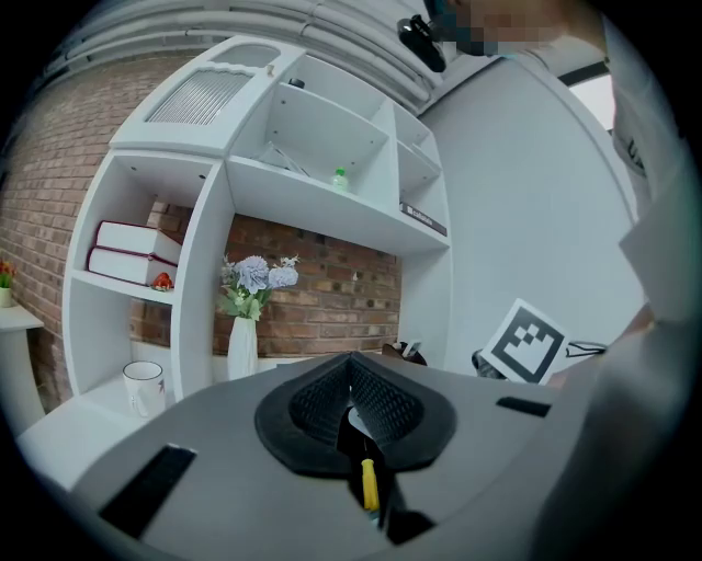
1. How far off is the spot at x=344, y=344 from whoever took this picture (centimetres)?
64.8
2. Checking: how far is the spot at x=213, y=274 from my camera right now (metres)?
0.325
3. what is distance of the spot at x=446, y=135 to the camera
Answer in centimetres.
61.6
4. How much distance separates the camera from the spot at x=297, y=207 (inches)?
15.7
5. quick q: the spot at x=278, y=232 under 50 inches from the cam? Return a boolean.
True
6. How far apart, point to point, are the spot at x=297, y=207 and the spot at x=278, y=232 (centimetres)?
20.0
